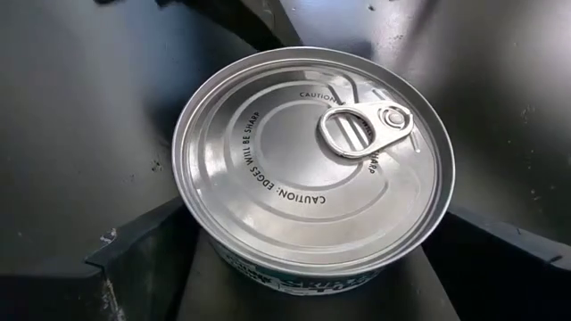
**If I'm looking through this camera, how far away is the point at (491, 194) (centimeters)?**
Its depth is about 13.1 centimeters.

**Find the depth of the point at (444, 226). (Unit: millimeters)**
Looks like 88 millimeters.

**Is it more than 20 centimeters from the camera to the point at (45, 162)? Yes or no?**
no

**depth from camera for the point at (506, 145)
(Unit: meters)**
Roughly 0.148 meters.

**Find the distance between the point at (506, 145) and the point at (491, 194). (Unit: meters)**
It comes to 0.035 meters.

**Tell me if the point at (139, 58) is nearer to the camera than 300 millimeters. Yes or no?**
yes

